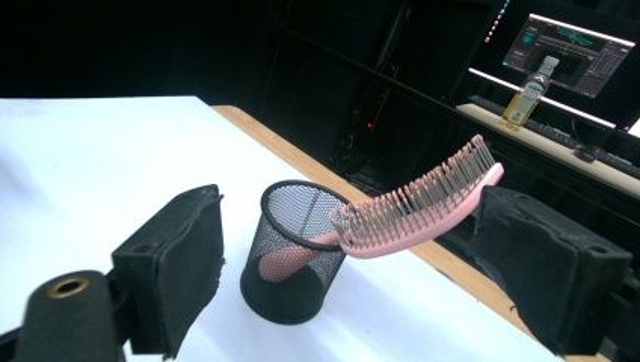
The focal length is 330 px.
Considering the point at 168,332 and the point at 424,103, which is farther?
the point at 424,103

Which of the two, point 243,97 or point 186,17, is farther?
point 243,97

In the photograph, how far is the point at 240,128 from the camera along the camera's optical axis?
63.4 cm

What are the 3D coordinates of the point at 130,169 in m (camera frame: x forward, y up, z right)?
(0.394, 0.015, -0.227)

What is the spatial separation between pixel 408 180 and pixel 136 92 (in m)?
1.359

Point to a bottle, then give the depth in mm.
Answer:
(530,94), 1072 mm

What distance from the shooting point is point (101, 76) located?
3.746ft

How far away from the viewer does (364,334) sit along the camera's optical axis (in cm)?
30.6

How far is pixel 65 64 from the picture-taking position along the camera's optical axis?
1.041 metres

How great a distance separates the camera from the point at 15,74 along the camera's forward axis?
0.967 meters

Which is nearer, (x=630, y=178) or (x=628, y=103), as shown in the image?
(x=630, y=178)

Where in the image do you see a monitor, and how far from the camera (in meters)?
(574, 50), 1.257 meters

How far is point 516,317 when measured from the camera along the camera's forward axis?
41.9cm

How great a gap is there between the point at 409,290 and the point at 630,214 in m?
1.468

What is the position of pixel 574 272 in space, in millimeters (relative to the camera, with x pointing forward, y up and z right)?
(63, -17, 49)

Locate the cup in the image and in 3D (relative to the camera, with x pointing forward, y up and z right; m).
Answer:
(298, 249), at (0.246, -0.051, -0.015)

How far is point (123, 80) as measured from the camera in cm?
120.5

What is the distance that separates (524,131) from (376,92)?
97.1cm

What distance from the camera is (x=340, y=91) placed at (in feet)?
5.098

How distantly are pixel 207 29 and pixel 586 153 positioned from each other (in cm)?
147.6
